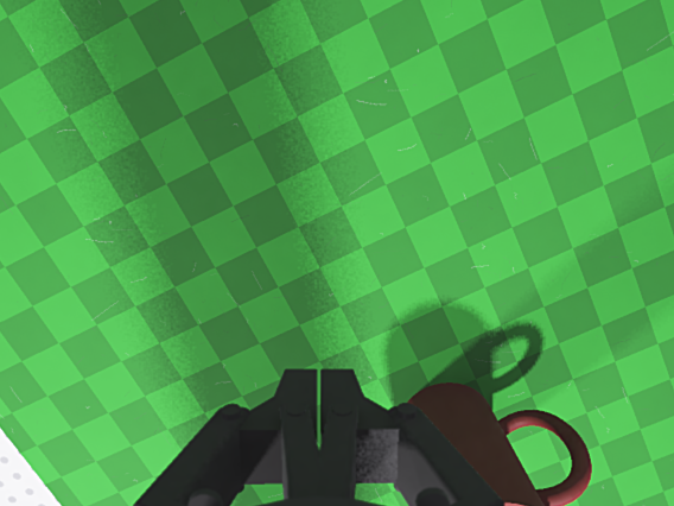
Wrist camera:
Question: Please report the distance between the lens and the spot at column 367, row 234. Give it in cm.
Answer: 31.5

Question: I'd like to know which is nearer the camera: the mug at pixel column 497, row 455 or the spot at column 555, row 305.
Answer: mug at pixel column 497, row 455

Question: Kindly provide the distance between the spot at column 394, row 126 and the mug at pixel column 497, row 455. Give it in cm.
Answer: 19.3

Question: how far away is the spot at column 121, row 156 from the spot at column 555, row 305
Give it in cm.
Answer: 28.9

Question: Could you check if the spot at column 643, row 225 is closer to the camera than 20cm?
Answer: no

